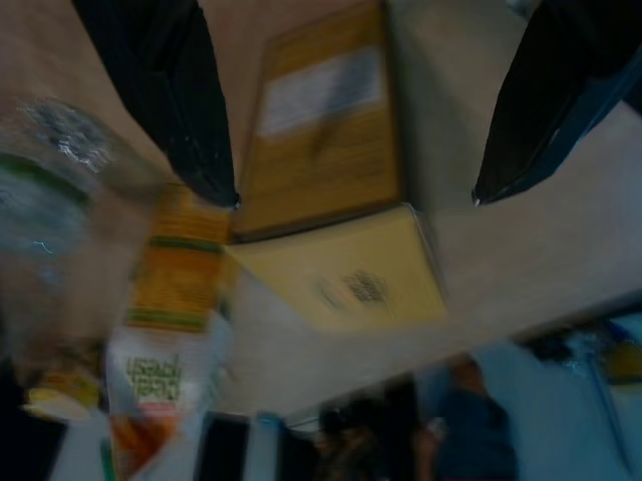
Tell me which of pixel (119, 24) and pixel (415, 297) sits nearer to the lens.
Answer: pixel (119, 24)
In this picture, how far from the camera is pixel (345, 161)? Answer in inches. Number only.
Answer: 6.7
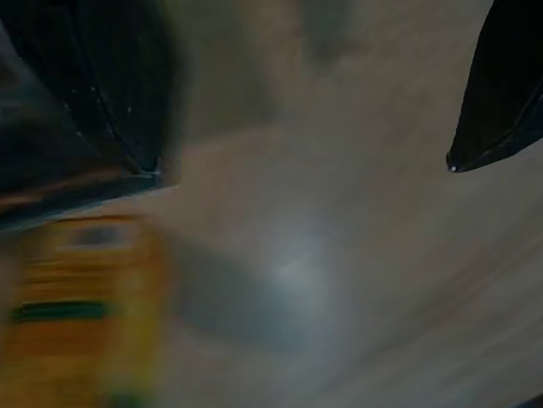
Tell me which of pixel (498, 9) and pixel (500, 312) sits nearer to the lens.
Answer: pixel (498, 9)
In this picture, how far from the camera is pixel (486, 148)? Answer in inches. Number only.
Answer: 3.8
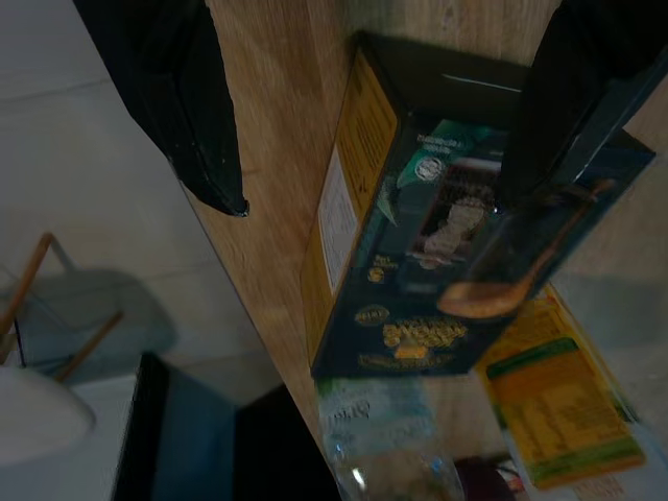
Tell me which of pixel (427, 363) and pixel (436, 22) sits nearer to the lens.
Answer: pixel (436, 22)
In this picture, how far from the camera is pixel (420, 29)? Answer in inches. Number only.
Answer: 6.8
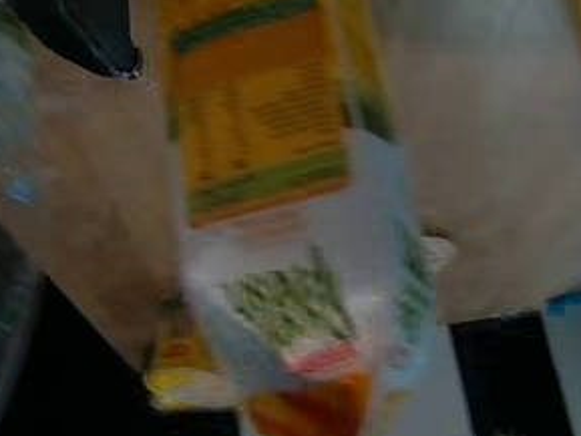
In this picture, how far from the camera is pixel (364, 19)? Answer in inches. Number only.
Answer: 11.2
